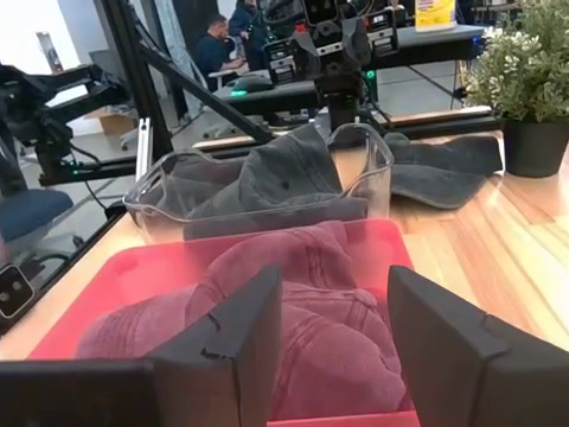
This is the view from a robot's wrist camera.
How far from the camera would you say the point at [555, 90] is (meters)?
0.399m.

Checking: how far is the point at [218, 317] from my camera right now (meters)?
0.073m.

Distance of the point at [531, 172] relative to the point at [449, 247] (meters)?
0.205m.

